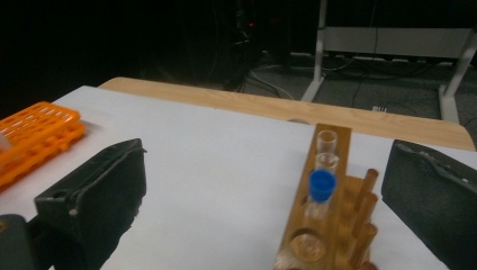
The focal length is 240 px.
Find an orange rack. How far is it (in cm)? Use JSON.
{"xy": [41, 132], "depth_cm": 37.9}
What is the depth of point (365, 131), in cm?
39.7
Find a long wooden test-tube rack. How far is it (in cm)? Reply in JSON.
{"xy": [344, 232], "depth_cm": 23.6}
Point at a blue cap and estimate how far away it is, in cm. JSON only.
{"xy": [322, 182], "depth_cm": 15.0}
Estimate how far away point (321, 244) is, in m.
0.159
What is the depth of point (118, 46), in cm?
140.1
